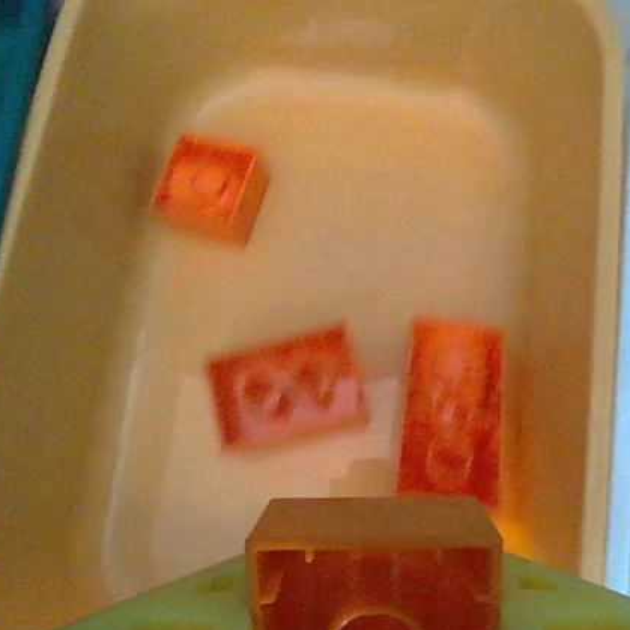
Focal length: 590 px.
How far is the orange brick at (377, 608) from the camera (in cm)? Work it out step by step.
True size ≈ 2.9 cm
Edge pixels: (251, 608), (499, 608)
Apparent size = 499 - 251 = 248 px
Depth = focal length × true size / apparent size = 590 × 2.9 / 248 = 6.9 cm
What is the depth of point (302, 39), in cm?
20.9
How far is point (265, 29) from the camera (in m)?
0.204
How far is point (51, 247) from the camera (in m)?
0.172
